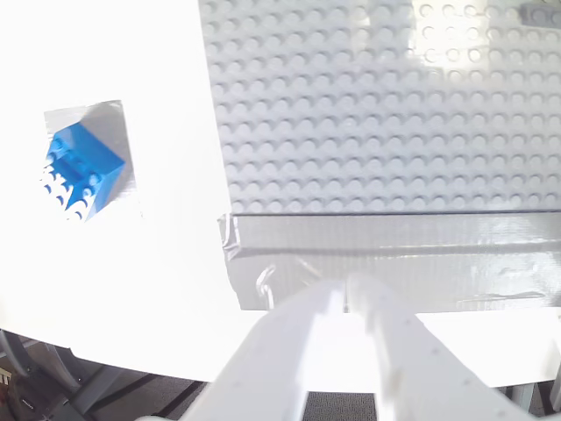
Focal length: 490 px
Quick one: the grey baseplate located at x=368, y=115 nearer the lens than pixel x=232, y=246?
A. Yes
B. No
A.
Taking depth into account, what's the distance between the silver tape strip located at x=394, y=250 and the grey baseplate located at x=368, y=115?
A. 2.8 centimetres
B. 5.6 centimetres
B.
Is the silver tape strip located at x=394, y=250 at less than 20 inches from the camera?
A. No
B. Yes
B.
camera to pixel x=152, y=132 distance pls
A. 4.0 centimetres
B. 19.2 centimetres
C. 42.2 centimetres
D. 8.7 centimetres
B.
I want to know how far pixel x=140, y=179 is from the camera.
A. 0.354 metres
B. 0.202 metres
B.
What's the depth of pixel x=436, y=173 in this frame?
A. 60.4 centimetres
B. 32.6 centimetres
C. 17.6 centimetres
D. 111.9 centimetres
C.
